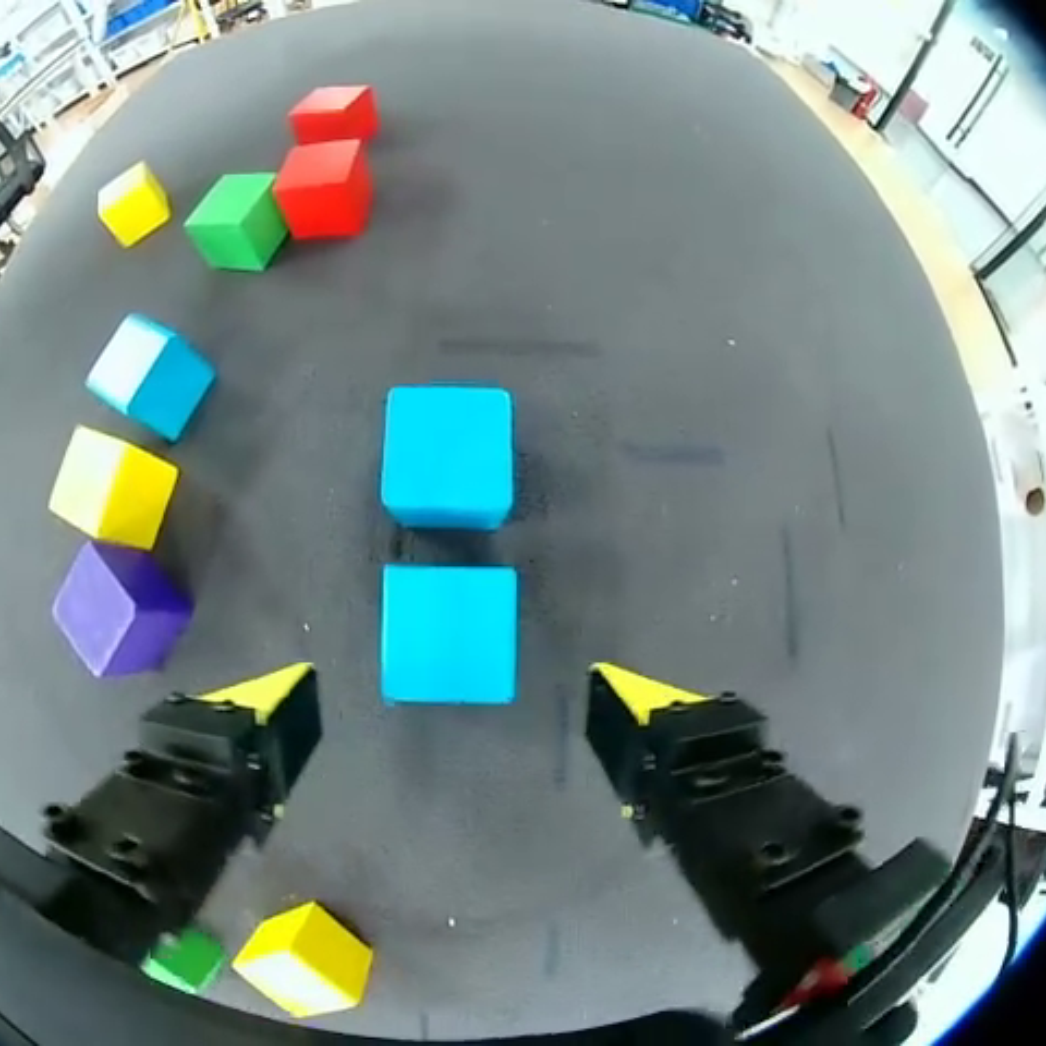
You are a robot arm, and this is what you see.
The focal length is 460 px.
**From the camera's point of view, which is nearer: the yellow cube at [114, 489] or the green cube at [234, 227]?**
It's the yellow cube.

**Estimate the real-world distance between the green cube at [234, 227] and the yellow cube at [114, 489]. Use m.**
Straight line: 0.101 m.

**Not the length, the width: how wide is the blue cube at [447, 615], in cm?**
About 3.0 cm, judging by the image.

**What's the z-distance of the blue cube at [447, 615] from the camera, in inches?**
3.9 in or so.

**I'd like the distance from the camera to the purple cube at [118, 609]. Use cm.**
Roughly 9.7 cm from the viewpoint.

